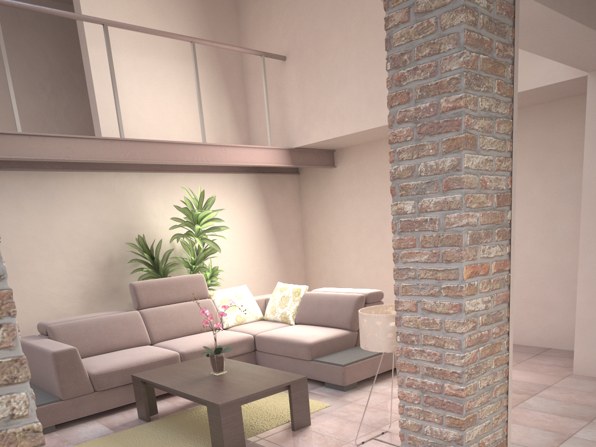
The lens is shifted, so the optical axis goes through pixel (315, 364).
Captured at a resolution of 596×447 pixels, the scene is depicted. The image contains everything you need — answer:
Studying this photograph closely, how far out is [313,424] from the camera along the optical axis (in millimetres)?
3655

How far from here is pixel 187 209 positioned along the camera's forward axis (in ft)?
17.8

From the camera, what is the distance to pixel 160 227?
5.95 metres

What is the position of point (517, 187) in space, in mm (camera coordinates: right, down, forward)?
(1933, -1698, 5068)

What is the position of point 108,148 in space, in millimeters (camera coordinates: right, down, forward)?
(-1875, -1951, 4770)

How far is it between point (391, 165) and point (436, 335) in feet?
2.70

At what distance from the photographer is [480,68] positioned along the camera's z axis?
2194 mm

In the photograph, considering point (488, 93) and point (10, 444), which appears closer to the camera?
point (10, 444)

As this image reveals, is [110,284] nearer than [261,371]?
No

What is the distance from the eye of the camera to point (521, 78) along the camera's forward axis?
417cm

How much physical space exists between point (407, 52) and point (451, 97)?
31 cm

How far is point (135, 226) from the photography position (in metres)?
5.76

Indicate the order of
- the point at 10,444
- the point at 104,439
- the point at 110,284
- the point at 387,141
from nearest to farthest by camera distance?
the point at 10,444 → the point at 104,439 → the point at 110,284 → the point at 387,141

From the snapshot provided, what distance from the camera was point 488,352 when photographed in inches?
100

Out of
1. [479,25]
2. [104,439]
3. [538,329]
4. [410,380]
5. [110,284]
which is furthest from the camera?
[110,284]

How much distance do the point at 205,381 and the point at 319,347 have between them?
1.24 metres

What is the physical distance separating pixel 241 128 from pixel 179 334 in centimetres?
311

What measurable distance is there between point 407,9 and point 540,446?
7.60 feet

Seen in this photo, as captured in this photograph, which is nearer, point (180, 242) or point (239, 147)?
point (239, 147)

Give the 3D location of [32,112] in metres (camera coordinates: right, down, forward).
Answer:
(-3.50, -3.12, 6.52)

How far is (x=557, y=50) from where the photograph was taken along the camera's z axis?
3.19 meters

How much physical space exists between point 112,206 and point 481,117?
4.41 meters

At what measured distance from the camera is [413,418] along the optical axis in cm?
272
